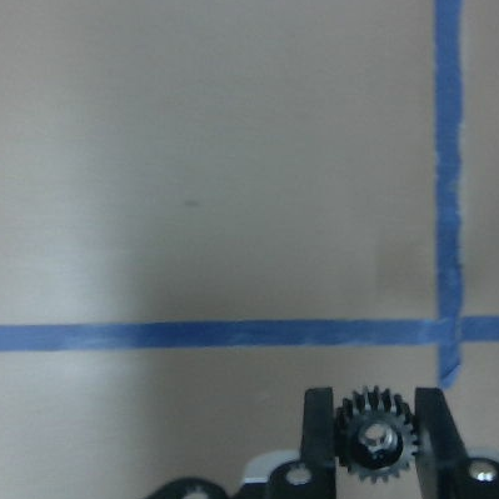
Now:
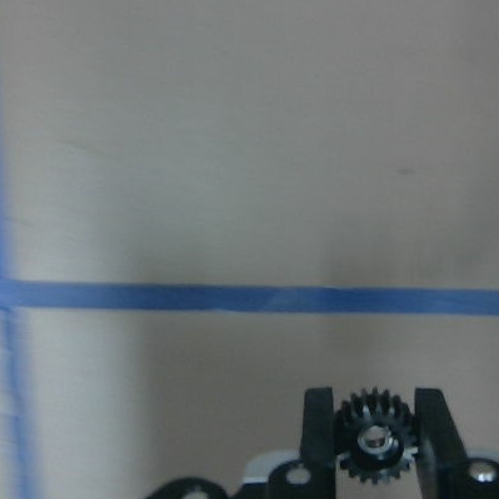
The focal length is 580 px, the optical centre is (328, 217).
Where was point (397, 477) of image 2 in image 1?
on the gripper
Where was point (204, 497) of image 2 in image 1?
on the gripper
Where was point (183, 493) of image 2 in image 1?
on the gripper
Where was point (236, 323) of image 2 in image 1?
[38, 362]
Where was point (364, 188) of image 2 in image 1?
[153, 223]
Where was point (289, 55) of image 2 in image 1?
[67, 95]
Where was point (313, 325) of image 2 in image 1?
[114, 362]
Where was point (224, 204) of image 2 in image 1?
[16, 245]
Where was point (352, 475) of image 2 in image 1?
on the gripper
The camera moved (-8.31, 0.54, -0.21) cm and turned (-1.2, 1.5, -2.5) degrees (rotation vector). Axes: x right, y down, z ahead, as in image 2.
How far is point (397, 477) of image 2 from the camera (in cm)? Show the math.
In image 1: it moves with the camera, so can't triangulate
Depth by eye ≈ 12.3 cm
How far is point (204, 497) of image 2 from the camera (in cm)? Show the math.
In image 1: it moves with the camera, so can't triangulate
Depth by eye ≈ 10.5 cm
